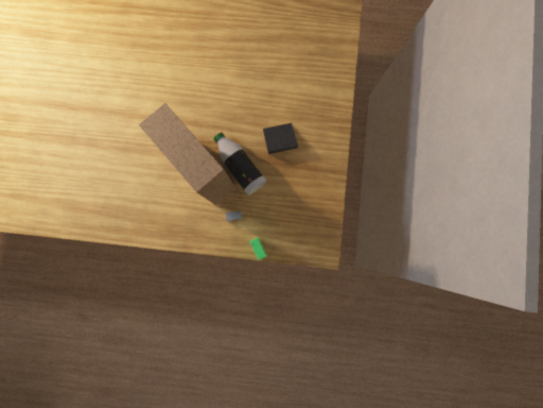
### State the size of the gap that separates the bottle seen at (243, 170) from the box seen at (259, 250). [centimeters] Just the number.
11

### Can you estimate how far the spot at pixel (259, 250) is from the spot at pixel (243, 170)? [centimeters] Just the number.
21

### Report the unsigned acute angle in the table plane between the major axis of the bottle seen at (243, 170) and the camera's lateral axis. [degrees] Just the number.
53

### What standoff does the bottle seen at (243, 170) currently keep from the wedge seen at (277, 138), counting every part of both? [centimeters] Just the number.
5

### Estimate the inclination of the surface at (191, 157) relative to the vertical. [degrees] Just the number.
90

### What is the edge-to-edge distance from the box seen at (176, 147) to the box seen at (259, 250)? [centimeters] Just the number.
14

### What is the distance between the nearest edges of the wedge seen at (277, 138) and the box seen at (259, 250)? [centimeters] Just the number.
23

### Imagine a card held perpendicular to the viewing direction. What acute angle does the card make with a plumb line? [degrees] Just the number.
84

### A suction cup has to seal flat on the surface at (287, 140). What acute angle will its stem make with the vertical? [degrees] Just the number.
20

